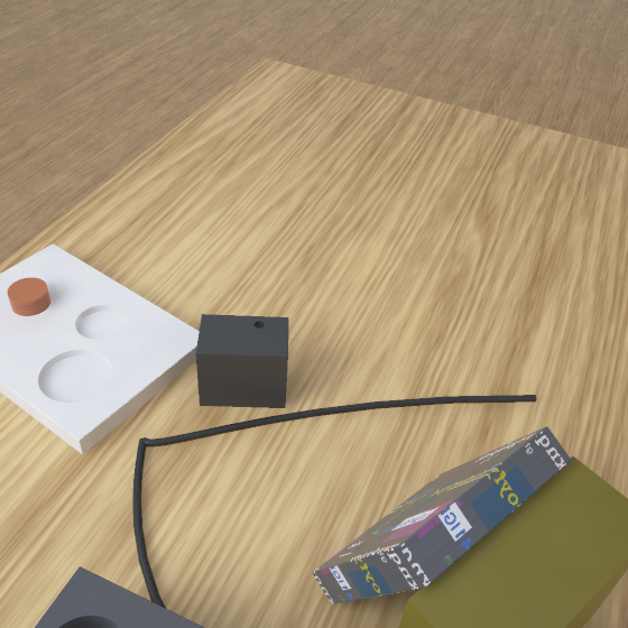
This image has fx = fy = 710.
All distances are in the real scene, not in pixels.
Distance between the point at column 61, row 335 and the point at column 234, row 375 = 143 mm
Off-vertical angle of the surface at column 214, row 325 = 90°
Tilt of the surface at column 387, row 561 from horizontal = 90°
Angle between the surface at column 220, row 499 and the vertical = 90°
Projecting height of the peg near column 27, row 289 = 14 mm
